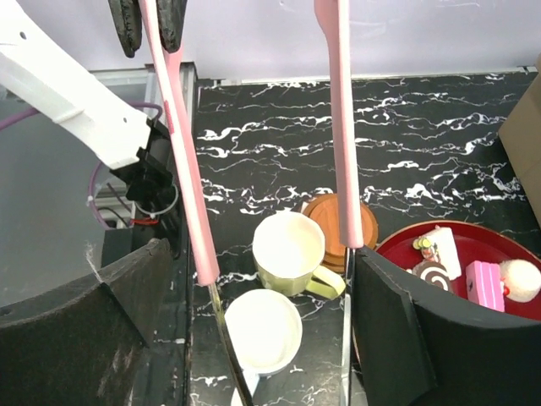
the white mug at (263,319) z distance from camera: 42.1 centimeters
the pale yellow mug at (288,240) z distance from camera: 42.0 centimeters
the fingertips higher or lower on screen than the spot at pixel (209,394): higher
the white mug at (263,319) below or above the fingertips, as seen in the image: below
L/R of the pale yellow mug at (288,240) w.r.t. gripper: right
